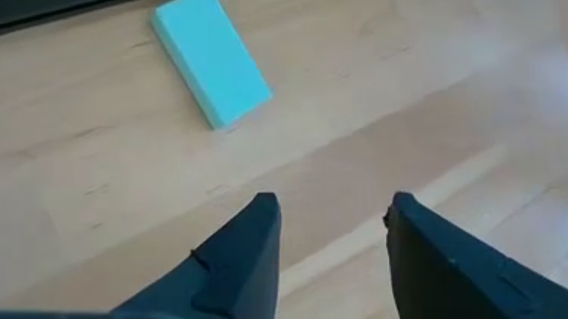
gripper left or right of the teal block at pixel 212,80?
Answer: right
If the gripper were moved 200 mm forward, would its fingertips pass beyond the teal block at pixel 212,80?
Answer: yes
